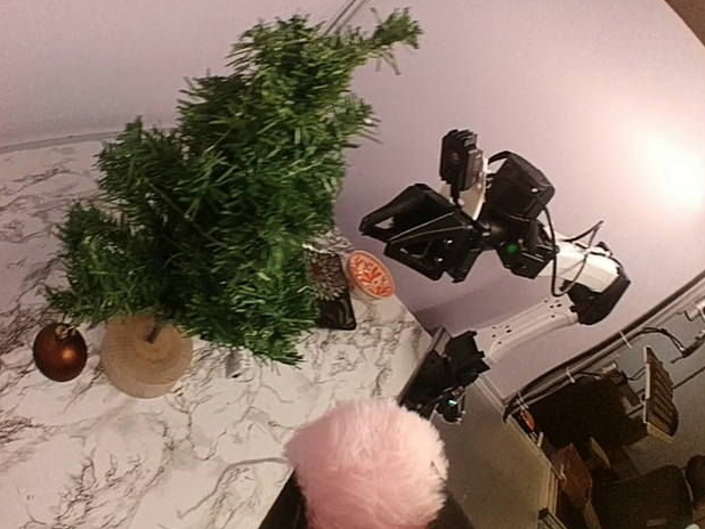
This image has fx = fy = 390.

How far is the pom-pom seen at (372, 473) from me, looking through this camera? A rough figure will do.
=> about 0.07 m
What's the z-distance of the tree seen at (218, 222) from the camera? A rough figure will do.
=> about 0.21 m
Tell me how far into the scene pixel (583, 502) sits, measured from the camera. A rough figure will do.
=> about 1.26 m
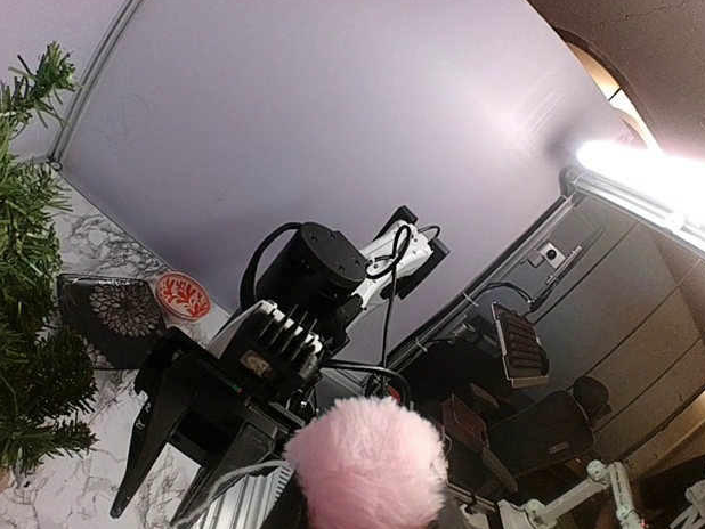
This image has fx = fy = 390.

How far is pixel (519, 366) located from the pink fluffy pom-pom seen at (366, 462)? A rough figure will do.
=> about 0.82 m
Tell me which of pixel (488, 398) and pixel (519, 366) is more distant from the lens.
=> pixel (488, 398)
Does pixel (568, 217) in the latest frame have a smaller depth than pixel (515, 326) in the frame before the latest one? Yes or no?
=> no
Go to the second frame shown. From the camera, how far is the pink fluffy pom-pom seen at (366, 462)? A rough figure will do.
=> about 0.07 m
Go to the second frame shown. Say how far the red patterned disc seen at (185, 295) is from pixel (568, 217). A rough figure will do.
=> about 0.83 m
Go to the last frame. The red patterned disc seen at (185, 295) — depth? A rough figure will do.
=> about 0.72 m
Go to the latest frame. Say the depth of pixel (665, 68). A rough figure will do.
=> about 1.42 m
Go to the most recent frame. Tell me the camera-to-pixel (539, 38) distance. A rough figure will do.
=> about 0.64 m
